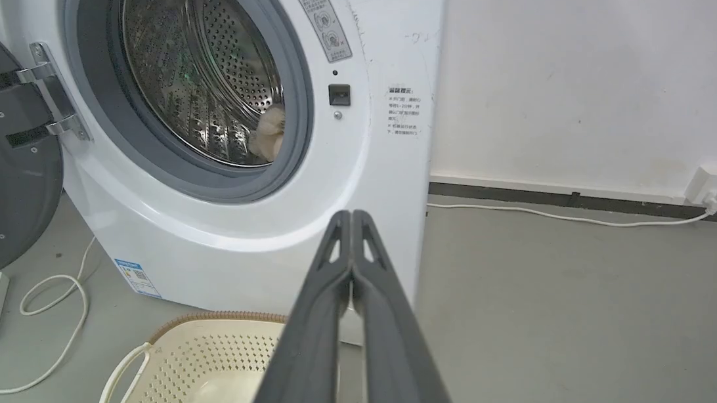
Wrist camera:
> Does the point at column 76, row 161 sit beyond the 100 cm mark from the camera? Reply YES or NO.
NO
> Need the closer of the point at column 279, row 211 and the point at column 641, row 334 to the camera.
the point at column 279, row 211
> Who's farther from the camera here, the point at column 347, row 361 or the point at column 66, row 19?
the point at column 347, row 361
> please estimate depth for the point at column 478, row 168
91.6 cm
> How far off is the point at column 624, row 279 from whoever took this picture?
71.7 cm
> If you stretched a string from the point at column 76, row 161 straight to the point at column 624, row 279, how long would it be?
108.4 cm
